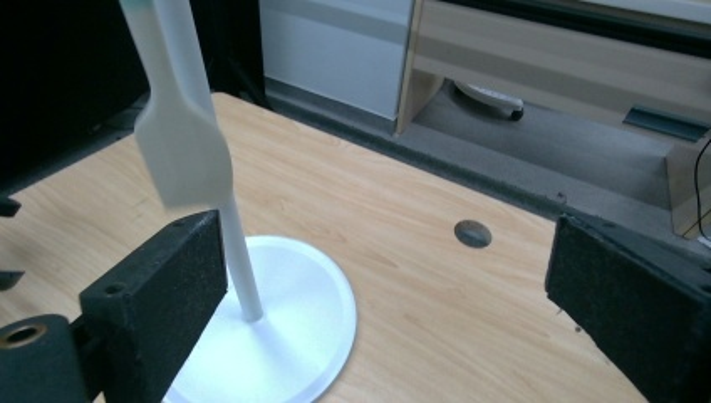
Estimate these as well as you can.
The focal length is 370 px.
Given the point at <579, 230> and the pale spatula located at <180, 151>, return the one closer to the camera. point at <579, 230>
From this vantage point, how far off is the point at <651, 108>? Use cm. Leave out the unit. 115.9
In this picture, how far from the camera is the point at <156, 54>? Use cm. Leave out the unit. 15.3
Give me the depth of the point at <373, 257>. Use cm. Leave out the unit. 44.0
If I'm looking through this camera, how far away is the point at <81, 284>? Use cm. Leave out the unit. 39.2
